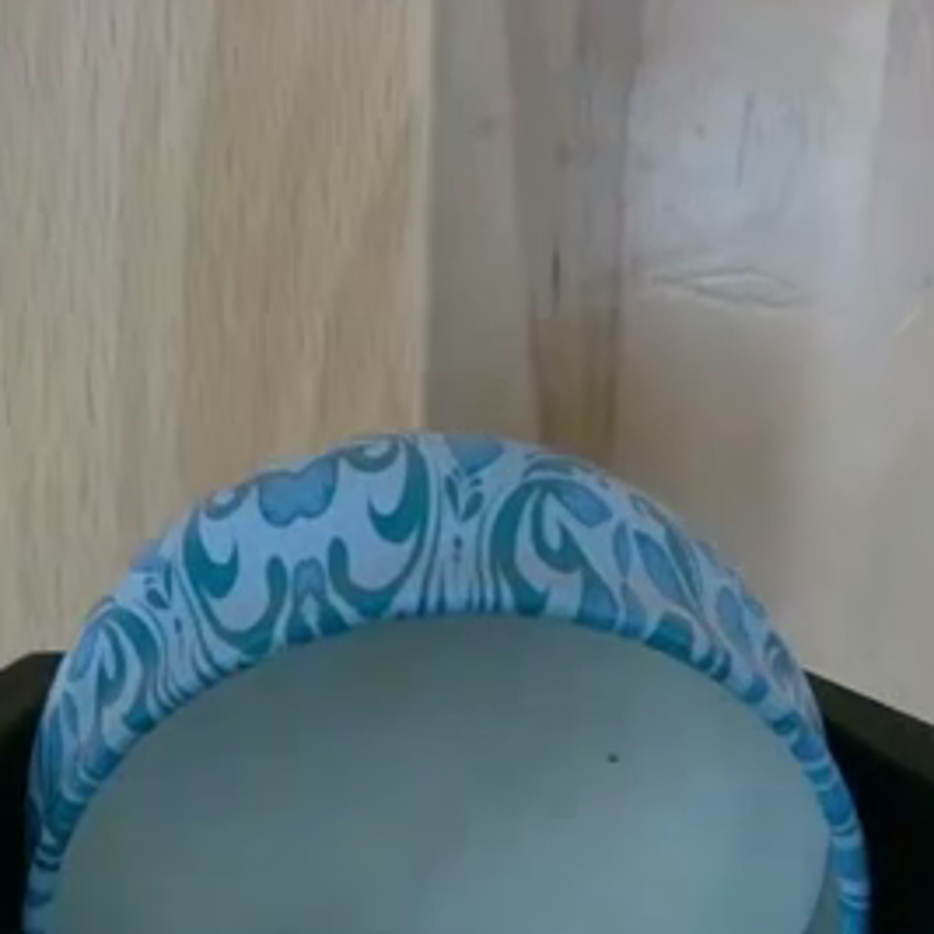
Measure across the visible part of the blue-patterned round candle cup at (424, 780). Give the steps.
Actual span: about 5.5 cm
Opposite edges: (33, 780), (841, 780)
Apparent span = 841 - 33 = 808 px
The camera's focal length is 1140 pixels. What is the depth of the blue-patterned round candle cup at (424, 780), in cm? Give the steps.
Depth = focal length * actual span / apparent span = 1140 * 5.5 / 808 = 7.8 cm
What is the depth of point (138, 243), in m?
0.125
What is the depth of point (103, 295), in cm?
12.7
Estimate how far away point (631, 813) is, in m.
0.080
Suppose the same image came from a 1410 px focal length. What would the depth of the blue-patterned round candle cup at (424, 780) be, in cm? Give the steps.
Depth = focal length * actual span / apparent span = 1410 * 5.5 / 808 = 9.6 cm
